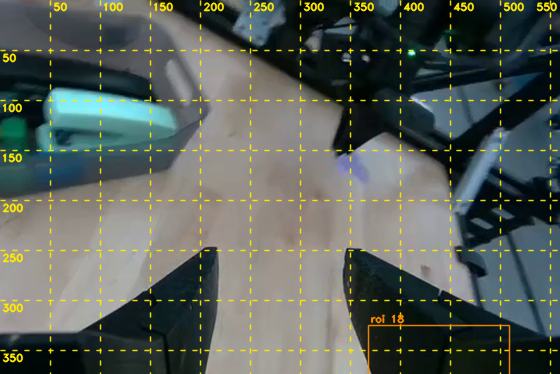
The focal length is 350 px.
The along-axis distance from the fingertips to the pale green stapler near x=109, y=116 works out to 20.4 cm.
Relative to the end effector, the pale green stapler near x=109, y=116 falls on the left.
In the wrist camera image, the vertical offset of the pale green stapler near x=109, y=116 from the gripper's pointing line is 1.9 cm up.
